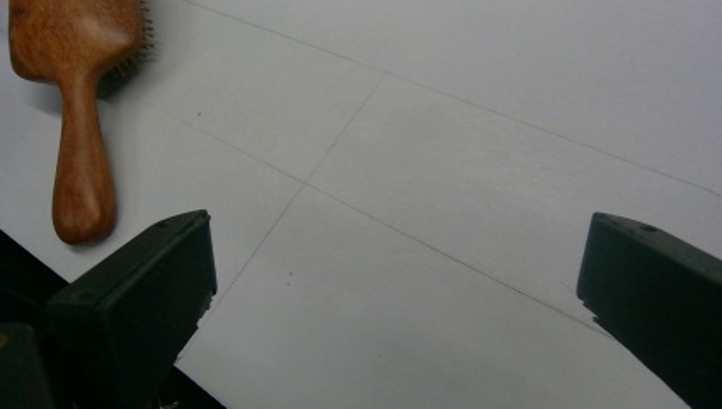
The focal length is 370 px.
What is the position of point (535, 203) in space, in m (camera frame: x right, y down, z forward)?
(0.090, 0.000, 0.191)

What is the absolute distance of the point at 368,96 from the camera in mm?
231

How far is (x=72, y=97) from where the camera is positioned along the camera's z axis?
0.215 meters

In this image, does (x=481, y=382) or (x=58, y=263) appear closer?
(x=481, y=382)

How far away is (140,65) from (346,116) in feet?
0.525

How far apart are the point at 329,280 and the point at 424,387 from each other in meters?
0.064

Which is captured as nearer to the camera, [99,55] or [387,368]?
[387,368]

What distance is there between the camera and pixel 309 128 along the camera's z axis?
0.225 metres

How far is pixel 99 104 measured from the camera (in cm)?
24.9

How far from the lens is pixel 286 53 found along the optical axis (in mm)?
255

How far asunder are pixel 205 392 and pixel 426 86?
8.04 inches

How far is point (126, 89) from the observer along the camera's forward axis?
9.98 inches

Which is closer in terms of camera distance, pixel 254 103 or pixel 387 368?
pixel 387 368

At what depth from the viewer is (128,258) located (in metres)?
0.069

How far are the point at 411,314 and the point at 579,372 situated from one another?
7.4 cm

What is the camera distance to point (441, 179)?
0.660 ft

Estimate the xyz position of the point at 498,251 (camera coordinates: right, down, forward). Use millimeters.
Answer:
(68, 23, 181)
